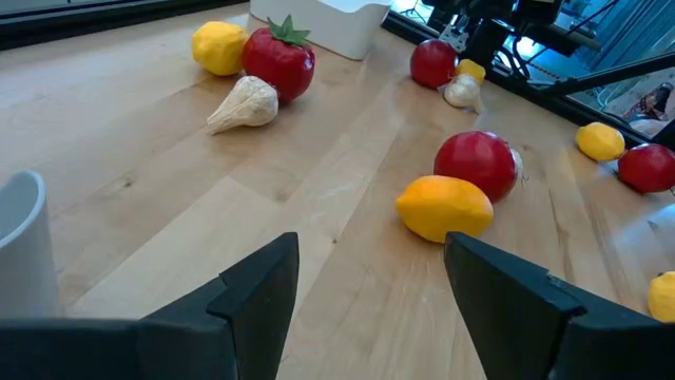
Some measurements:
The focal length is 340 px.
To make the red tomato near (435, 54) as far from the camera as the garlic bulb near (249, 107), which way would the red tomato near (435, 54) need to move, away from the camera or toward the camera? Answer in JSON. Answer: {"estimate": "toward the camera"}
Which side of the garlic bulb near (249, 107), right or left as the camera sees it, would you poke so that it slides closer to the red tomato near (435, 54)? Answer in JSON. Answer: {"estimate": "left"}
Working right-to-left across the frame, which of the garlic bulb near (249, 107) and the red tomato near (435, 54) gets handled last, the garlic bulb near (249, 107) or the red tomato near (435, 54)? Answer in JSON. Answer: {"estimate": "the garlic bulb"}
